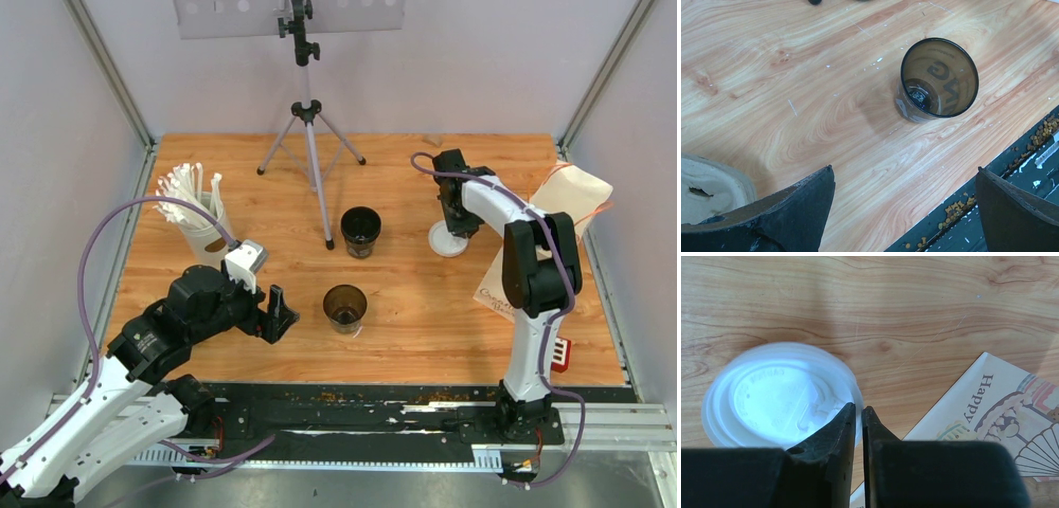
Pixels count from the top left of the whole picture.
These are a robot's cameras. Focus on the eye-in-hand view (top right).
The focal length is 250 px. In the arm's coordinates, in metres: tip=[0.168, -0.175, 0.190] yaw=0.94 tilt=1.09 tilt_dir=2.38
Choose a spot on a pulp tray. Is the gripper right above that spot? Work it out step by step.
Pulp tray: at (689, 187)
Where the gripper would land: (869, 181)
Error right in the picture ≈ -0.173 m
Error up in the picture ≈ -0.010 m
Picture right, in the arm's axes = (cos(yaw), sin(yaw)) = (cos(0.94), sin(0.94)) = (0.590, 0.808)
Picture up, in the arm's axes = (-sin(yaw), cos(yaw)) = (-0.808, 0.590)
Move = error right · picture right + error up · picture up = -0.173 · (0.590, 0.808) + (-0.010) · (-0.808, 0.590) = (-0.094, -0.146) m
Goal = tip + move = (0.168, -0.175) + (-0.094, -0.146) = (0.074, -0.321) m
Distance to move = √((-0.094)² + (-0.146)²) = 0.174 m
Lined up (within 0.02 m)? 0.174 ≥ 0.02, so no
